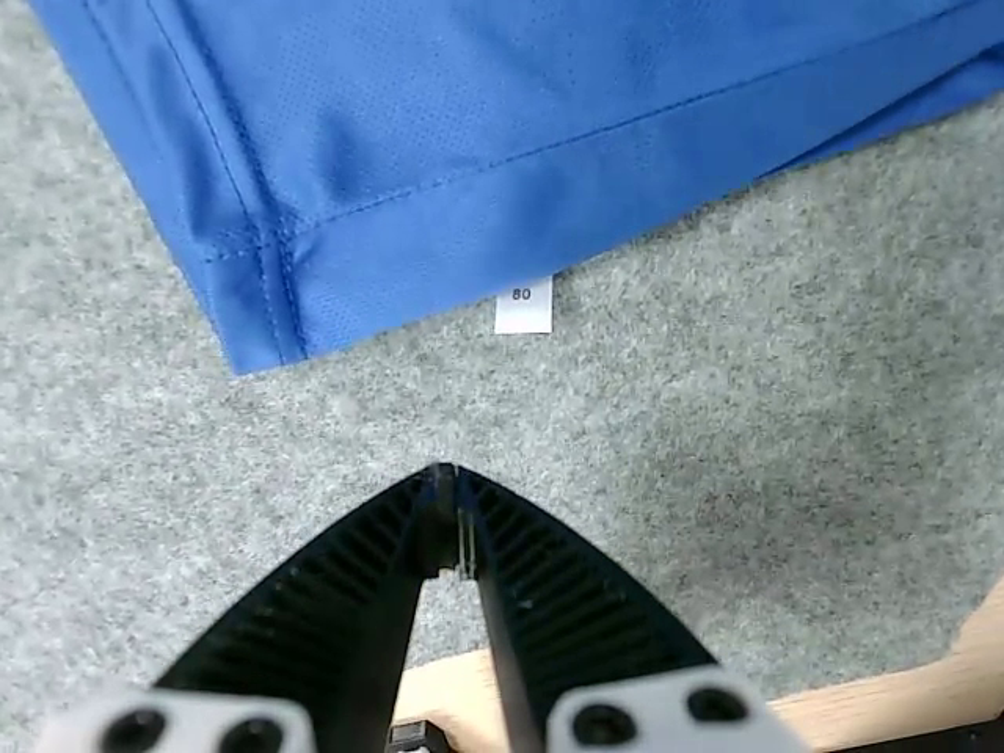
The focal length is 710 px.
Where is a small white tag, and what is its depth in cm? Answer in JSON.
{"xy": [524, 306], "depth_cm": 17.9}
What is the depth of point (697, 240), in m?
0.17
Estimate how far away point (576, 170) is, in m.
0.16
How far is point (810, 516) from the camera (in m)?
0.20
